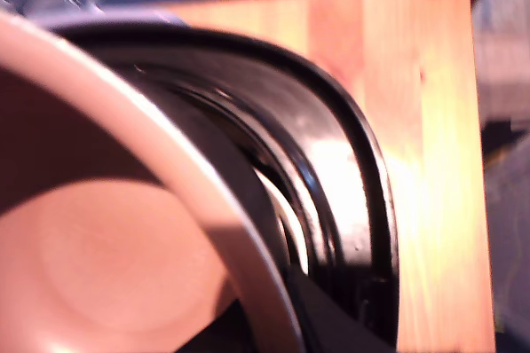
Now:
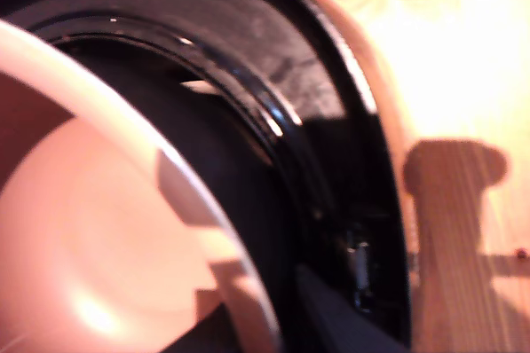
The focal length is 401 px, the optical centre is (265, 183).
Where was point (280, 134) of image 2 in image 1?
[306, 196]
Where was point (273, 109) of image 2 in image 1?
[307, 176]
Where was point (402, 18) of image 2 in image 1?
hidden
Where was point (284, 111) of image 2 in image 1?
[313, 178]
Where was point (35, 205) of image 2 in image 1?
[50, 214]
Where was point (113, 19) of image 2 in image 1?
[183, 77]
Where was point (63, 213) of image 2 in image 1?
[74, 228]
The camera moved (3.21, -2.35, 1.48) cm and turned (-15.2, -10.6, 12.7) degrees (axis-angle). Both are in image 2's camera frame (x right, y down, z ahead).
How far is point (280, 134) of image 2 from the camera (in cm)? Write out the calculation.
Same point in image 1: (306, 196)
Lens distortion: small
Corrected for the turn = (306, 196) rotated by (15.2, 10.6, -12.7) degrees = (375, 68)
Parallax in x = 375 - 280 = 95 px
Pixels from centre = 375 - 265 = 110 px
Depth = (focal length * move right - pixels from centre * move ahead) / parallax = (401 * 3.21 - 110 * 1.48) / 95 = (1287.21 - 162.8) / 95 = 1124.41 / 95 = 11.8 cm
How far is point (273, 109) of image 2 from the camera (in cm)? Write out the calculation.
Same point in image 1: (307, 176)
Lens distortion: small
Corrected for the turn = (307, 176) rotated by (15.2, 10.6, -12.7) degrees = (373, 46)
Parallax in x = 373 - 273 = 100 px
Pixels from centre = 373 - 265 = 108 px
Depth = (focal length * move right - pixels from centre * move ahead) / parallax = (401 * 3.21 - 108 * 1.48) / 100 = (1287.21 - 159.84) / 100 = 1127.37 / 100 = 11.3 cm
